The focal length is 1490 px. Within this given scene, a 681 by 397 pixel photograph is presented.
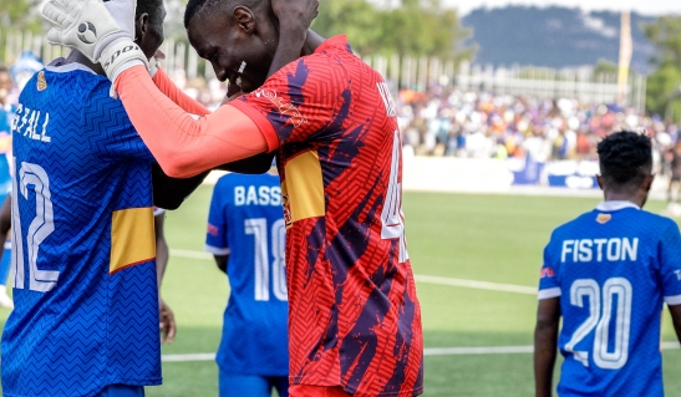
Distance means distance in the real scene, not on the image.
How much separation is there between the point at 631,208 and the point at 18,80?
27.8 meters

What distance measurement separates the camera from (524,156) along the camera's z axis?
60732 millimetres

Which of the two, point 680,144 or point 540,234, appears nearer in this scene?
point 540,234

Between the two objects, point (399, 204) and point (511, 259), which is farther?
point (511, 259)

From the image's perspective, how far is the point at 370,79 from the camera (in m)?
3.51

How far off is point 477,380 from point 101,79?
28.6 feet

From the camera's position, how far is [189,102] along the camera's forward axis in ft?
12.3

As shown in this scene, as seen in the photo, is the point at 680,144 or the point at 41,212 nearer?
the point at 41,212

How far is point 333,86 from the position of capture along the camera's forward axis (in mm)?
3380

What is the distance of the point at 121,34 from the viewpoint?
3428mm

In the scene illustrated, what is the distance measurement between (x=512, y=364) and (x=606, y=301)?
7.61 metres

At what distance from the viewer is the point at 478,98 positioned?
254 ft

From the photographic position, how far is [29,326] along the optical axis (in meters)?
3.65

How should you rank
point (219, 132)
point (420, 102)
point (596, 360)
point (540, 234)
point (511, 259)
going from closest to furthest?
1. point (219, 132)
2. point (596, 360)
3. point (511, 259)
4. point (540, 234)
5. point (420, 102)

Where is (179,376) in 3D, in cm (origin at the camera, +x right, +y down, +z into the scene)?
(-126, 140, 1158)

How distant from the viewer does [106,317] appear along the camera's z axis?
11.7 feet

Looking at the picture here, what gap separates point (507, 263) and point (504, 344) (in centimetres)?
893

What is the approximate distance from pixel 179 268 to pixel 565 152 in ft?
149

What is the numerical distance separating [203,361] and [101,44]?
9224 mm

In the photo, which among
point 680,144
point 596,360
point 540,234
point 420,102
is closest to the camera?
point 596,360

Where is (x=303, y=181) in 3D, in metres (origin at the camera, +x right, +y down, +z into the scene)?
(-0.09, -0.04, 3.45)

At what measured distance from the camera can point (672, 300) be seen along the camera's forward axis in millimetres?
5446

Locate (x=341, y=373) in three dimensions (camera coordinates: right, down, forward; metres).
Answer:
(0.00, 0.41, 3.44)
